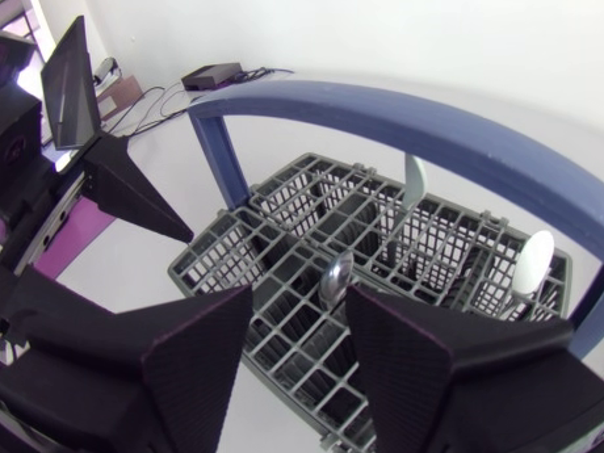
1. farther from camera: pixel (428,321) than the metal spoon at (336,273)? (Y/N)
N
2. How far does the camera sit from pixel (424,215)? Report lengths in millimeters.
approximately 172 mm
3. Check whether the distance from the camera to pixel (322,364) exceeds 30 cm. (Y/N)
N
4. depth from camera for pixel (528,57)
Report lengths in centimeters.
approximately 36.1 cm
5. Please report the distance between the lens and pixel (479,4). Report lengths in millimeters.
approximately 357 mm
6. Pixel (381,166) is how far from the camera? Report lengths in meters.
approximately 0.401 m
